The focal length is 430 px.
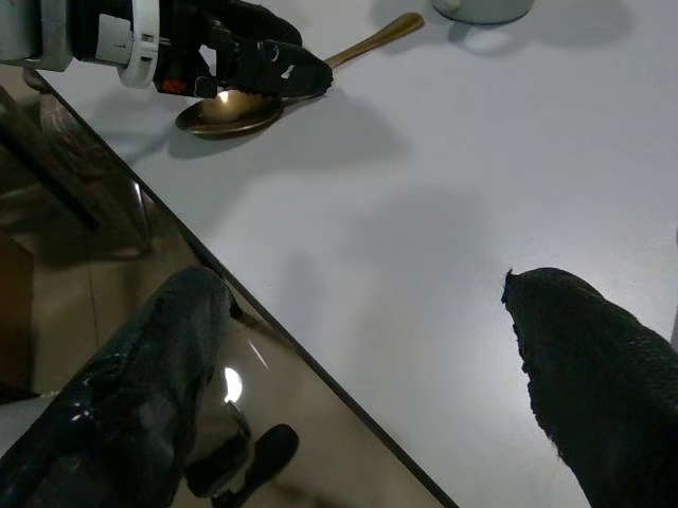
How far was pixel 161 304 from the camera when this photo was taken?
0.077 metres

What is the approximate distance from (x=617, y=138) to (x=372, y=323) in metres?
0.164

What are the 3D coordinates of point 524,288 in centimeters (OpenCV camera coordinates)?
(4.1, 0.8, 9.4)

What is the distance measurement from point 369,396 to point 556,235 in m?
0.113

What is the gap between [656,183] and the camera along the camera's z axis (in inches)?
8.28

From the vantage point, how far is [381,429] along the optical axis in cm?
16.6

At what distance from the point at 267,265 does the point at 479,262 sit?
98mm

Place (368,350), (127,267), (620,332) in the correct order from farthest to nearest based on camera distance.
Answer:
1. (127,267)
2. (368,350)
3. (620,332)

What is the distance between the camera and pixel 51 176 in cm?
105.8

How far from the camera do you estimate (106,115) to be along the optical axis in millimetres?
269

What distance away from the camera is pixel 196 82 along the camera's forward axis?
0.216 m

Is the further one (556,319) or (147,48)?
(147,48)

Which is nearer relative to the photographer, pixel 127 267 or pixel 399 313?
pixel 399 313

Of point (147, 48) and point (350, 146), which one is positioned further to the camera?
point (350, 146)

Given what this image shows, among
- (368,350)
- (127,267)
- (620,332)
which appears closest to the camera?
(620,332)

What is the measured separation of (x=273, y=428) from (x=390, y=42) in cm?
74.7

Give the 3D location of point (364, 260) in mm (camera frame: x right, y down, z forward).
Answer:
(13, 5, 205)

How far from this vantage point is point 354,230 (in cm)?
21.5

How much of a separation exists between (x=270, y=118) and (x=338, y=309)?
0.124 metres

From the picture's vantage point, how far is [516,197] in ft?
0.703

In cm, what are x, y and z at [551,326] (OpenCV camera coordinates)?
(4.0, 1.4, 8.2)

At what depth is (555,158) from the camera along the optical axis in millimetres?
224

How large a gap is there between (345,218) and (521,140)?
0.105m
